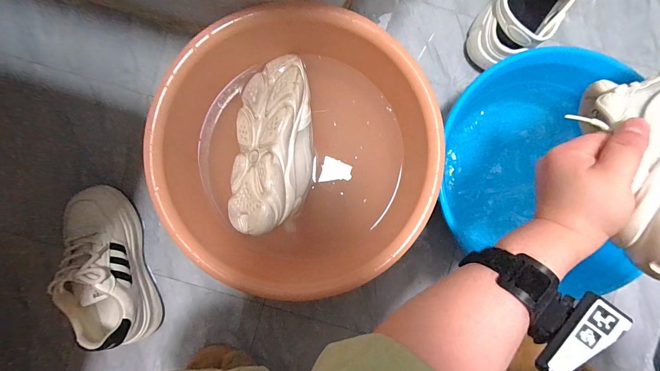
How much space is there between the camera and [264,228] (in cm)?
41.7

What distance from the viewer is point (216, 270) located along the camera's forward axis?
15.03 inches

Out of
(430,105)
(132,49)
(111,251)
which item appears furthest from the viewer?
(132,49)

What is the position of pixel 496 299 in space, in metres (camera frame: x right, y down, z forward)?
(0.125, 0.086, 0.224)

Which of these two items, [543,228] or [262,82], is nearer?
[543,228]

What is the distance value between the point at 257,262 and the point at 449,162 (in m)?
0.348

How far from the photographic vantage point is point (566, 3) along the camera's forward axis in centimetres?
46.0

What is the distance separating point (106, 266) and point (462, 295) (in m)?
0.481

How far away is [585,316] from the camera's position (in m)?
0.218

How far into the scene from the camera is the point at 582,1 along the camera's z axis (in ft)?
1.801

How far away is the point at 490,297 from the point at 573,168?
0.410 ft

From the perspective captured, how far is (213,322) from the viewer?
527 millimetres

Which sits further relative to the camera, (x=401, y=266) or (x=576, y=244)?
(x=401, y=266)

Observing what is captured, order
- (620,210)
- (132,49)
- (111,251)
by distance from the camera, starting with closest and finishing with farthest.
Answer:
(620,210) → (111,251) → (132,49)

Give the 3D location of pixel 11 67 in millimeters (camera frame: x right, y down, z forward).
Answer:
(-601, -222, 563)

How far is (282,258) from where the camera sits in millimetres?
439

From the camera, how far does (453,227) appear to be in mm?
409

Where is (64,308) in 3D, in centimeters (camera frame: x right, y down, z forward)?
(-37.3, 17.3, 42.0)

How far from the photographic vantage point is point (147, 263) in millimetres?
514

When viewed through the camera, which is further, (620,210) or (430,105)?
(430,105)

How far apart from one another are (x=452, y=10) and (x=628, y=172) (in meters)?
0.452

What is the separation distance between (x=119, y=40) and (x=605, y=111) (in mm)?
713

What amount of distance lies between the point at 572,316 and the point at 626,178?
0.361ft
